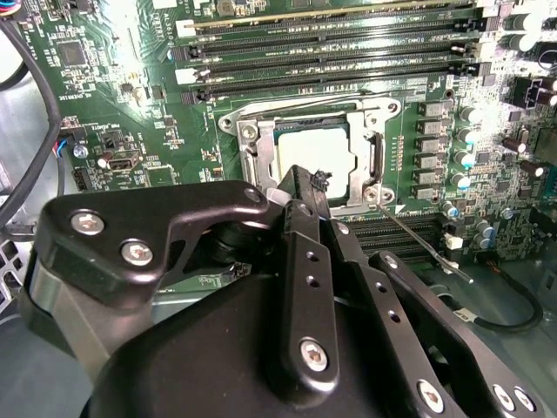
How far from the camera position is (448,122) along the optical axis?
0.198m

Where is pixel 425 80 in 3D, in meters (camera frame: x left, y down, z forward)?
(-0.081, -0.069, 0.187)

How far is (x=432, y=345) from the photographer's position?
0.095m

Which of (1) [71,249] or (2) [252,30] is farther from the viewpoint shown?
(2) [252,30]

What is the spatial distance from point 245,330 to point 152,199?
0.041m

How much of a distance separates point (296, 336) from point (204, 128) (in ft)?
0.506

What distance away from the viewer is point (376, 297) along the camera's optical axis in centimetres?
9.0

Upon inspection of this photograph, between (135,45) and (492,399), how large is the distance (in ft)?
0.659

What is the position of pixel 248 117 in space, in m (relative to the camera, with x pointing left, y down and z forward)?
(0.016, -0.050, 0.191)

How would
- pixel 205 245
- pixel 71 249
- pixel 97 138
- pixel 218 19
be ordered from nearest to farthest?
pixel 71 249 → pixel 205 245 → pixel 218 19 → pixel 97 138

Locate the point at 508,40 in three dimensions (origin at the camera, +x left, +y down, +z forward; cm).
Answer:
(-12.2, -8.8, 17.9)

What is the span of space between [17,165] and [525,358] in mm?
320

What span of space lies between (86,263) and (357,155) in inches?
6.34

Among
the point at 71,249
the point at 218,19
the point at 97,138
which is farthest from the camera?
the point at 97,138

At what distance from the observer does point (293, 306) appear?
0.074m

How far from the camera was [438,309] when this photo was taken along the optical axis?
100 mm

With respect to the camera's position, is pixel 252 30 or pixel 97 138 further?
pixel 97 138

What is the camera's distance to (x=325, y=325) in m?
0.073

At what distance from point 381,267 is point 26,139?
22.1 cm

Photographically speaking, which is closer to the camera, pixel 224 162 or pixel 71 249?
pixel 71 249

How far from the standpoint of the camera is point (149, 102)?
7.44 inches

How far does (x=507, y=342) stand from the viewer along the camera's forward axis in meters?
0.194

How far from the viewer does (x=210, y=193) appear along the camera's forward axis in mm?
103
